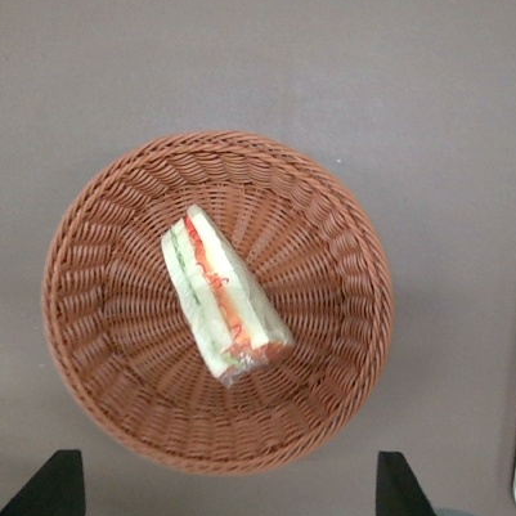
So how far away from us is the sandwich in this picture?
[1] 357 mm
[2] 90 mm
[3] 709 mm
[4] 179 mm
1
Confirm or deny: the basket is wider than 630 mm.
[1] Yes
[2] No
2
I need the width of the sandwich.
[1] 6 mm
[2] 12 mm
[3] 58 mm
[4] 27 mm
3
